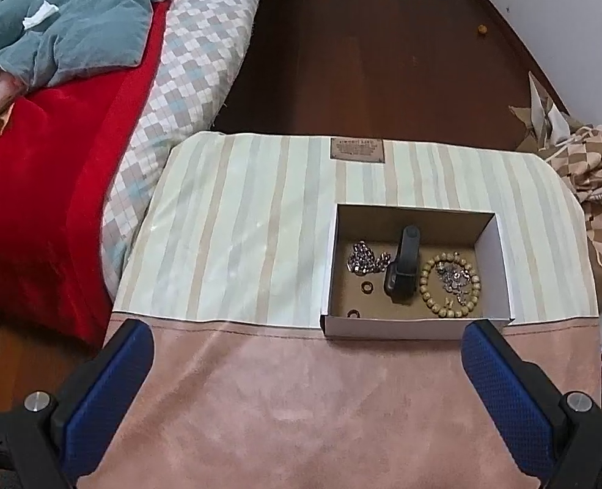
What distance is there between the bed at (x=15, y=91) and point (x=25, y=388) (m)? around 0.768 m
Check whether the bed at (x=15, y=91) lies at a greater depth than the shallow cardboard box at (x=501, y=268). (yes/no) yes
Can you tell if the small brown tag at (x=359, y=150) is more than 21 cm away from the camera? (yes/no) yes
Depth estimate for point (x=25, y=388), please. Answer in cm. around 77.8 cm
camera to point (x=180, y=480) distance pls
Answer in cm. around 31.6 cm
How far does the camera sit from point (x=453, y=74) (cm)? around 129.0 cm
